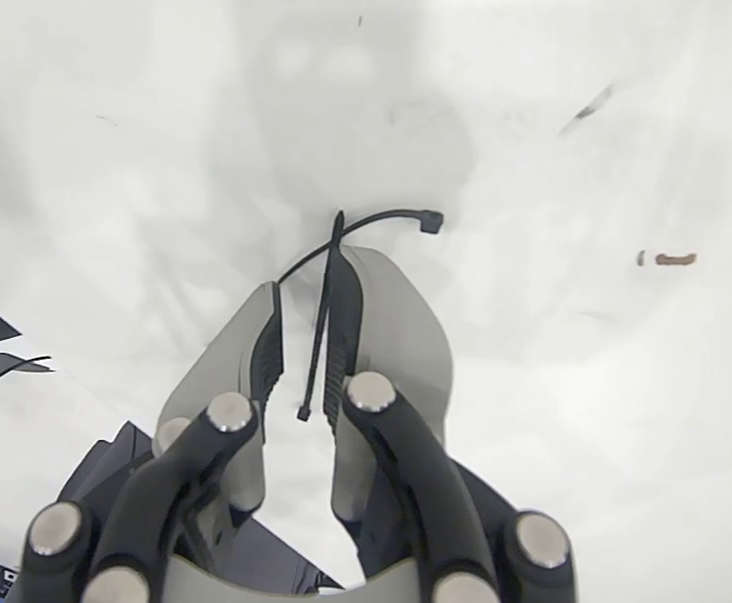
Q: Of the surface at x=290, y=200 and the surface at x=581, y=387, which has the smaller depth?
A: The surface at x=290, y=200
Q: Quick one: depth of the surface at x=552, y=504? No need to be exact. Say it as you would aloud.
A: Twenty-two centimetres
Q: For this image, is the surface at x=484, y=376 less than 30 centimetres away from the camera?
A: Yes
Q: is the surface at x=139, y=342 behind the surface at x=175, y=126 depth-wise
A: Yes
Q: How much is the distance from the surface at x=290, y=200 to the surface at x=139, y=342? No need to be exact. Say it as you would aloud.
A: Nine centimetres
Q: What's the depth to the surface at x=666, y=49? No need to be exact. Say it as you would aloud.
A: Eight centimetres
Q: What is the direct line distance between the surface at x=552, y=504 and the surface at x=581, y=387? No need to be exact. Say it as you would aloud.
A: Nine centimetres
